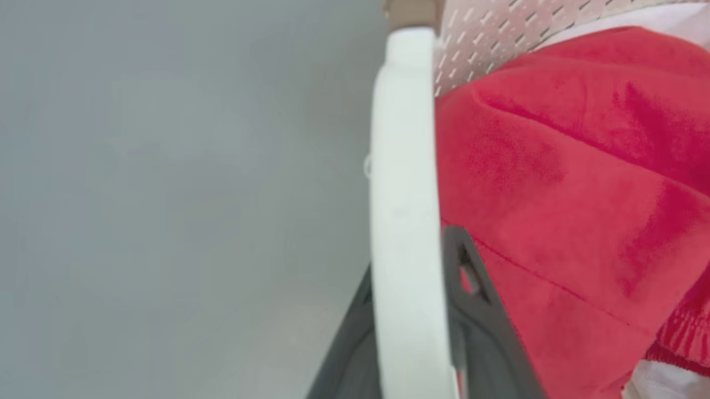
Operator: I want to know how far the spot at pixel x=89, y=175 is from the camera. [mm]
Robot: 234 millimetres.
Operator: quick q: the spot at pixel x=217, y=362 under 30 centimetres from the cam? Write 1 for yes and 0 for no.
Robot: 1
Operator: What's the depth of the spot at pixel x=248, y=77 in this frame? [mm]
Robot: 231 millimetres.
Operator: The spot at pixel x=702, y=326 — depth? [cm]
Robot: 12.4 centimetres.
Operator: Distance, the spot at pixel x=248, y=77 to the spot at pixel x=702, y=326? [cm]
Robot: 22.2 centimetres.
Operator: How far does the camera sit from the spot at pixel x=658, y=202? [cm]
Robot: 12.3 centimetres.
